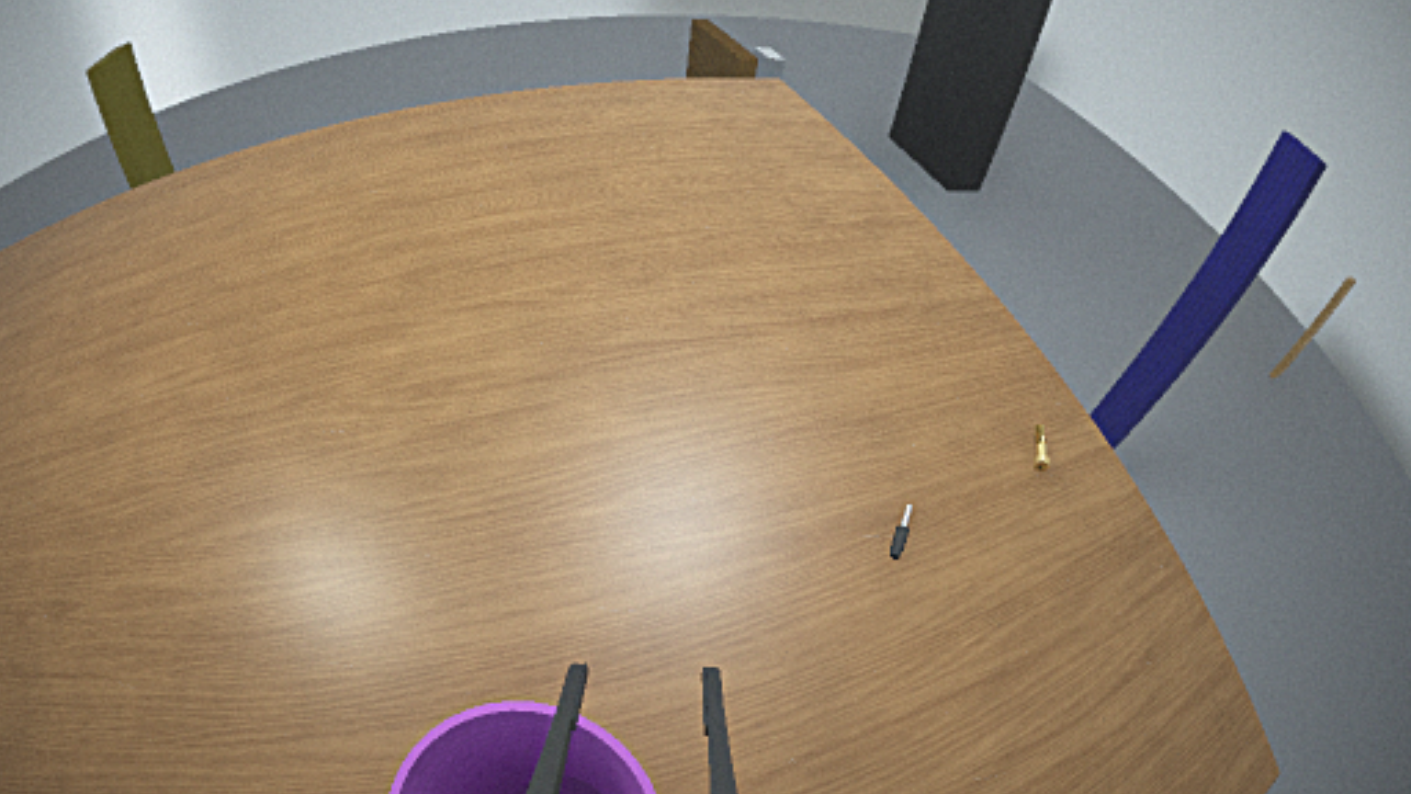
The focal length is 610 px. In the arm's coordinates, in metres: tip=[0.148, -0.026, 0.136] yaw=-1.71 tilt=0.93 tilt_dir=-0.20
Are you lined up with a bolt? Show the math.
Bolt: pixel (1040, 450)
Going straight down, the gripper lands at: (638, 736)
Offset right in the image ≈ 0.280 m
Offset up in the image ≈ 0.180 m
Image right, in the arm's axes = (cos(yaw), sin(yaw)) = (cos(-1.71), sin(-1.71)) = (-0.139, -0.990)
Image up, in the arm's axes = (-sin(yaw), cos(yaw)) = (0.990, -0.139)
Move = offset right × image right + offset up × image up = 0.280 × (-0.139, -0.990) + 0.180 × (0.990, -0.139) = (0.139, -0.302) m
Target = tip + move = (0.148, -0.026) + (0.139, -0.302) = (0.287, -0.328) m
Length of the move = √(0.139² + (-0.302)²) = 0.332 m
Lined up (within 0.02 m)? 0.332 ≥ 0.02, so no
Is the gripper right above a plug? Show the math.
Plug: pixel (899, 536)
Going straight down, the gripper lands at: (638, 736)
Offset right in the image ≈ 0.149 m
Offset up in the image ≈ 0.112 m
Image right, in the arm's axes = (cos(yaw), sin(yaw)) = (cos(-1.71), sin(-1.71)) = (-0.139, -0.990)
Image up, in the arm's axes = (-sin(yaw), cos(yaw)) = (0.990, -0.139)
Move = offset right × image right + offset up × image up = 0.149 × (-0.139, -0.990) + 0.112 × (0.990, -0.139) = (0.090, -0.163) m
Target = tip + move = (0.148, -0.026) + (0.090, -0.163) = (0.238, -0.189) m
Length of the move = √(0.090² + (-0.163)²) = 0.186 m
Lined up (within 0.02 m)? 0.186 ≥ 0.02, so no
